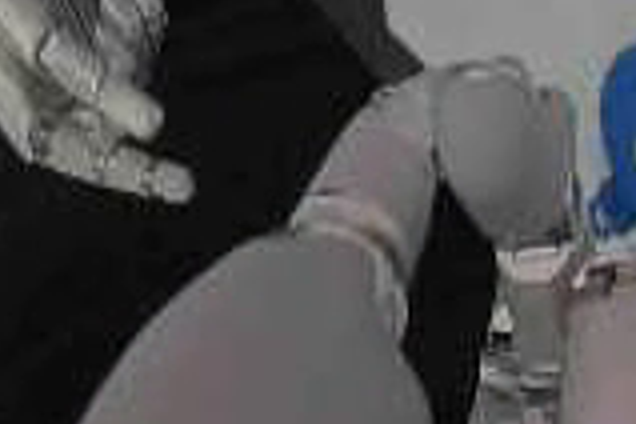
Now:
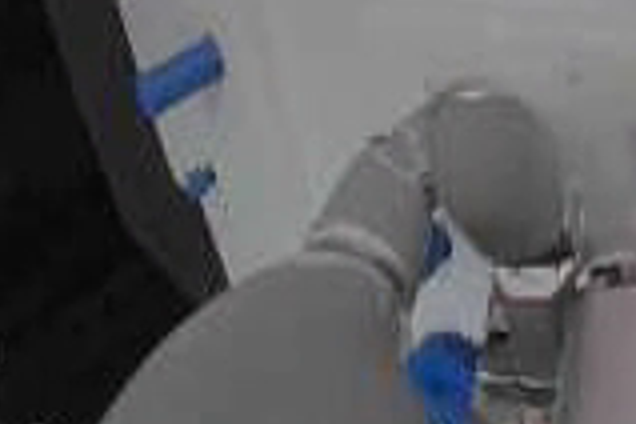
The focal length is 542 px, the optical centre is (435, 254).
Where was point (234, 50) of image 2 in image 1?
out of view
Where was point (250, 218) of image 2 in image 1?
out of view
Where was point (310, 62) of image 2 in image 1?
out of view
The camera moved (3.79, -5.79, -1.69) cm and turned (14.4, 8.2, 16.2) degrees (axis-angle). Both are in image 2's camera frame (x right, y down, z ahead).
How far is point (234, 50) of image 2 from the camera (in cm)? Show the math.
In image 1: out of view, so can't triangulate
Estimated depth ~ 20.0 cm
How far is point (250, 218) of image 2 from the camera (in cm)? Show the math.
In image 1: out of view, so can't triangulate
Estimated depth ~ 26.7 cm
